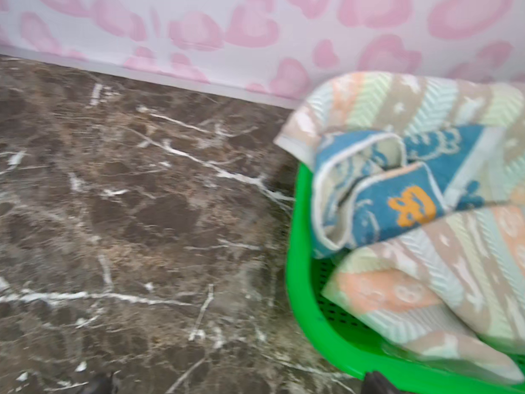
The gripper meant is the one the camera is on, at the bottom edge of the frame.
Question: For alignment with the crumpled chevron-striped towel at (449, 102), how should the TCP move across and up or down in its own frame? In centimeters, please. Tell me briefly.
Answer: The gripper should go 21.6 centimeters right and 6.1 centimeters up.

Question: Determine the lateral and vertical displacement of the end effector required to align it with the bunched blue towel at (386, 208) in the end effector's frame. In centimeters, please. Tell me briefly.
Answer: Move the gripper 14.4 centimeters right and 2.1 centimeters down.

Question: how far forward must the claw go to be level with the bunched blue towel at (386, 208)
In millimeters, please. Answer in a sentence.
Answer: In the gripper's forward direction, the gap from the tips to the bunched blue towel at (386, 208) measures 182 millimeters.

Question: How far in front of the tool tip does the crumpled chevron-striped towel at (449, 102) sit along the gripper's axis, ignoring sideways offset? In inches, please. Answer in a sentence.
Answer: The remaining forward travel before the fingers are even with the crumpled chevron-striped towel at (449, 102) is 9.5 inches.

